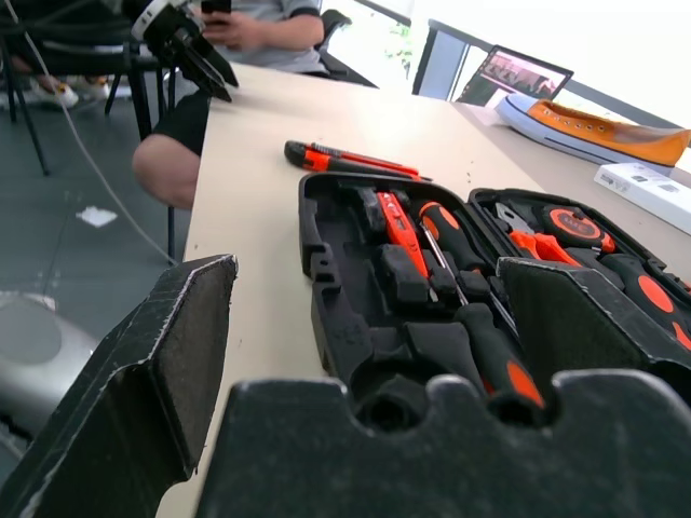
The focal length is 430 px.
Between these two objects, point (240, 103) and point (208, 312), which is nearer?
point (208, 312)

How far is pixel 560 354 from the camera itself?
7.7 centimetres

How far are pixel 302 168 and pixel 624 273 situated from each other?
296 millimetres

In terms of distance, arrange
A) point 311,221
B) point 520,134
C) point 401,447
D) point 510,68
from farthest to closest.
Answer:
point 510,68 > point 520,134 > point 311,221 > point 401,447

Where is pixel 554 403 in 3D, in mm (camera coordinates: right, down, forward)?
(26, 18, 51)

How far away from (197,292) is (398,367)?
6.33 inches

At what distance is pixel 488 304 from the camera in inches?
10.80

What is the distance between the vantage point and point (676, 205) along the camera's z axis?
1.646ft

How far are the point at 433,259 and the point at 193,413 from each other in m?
0.245

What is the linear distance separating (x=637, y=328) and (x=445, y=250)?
25.3cm

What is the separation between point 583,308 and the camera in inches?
2.76

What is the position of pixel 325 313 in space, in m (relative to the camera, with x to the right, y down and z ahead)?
(-0.008, 0.030, 0.225)

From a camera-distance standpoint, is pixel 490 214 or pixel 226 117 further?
pixel 226 117

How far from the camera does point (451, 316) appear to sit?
0.267 meters

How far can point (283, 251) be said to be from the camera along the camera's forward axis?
313 millimetres

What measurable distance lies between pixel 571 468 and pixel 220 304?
0.225 ft

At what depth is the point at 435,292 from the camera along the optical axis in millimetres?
271

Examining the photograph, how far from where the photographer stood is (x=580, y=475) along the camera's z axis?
4.2 cm

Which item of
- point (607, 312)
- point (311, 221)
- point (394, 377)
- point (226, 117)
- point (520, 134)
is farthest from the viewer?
point (520, 134)

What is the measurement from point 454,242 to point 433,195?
72 mm

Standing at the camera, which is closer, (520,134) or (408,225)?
(408,225)

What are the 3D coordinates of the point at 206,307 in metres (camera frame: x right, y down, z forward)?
(-0.025, 0.010, 0.079)

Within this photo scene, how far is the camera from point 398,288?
26.3 centimetres
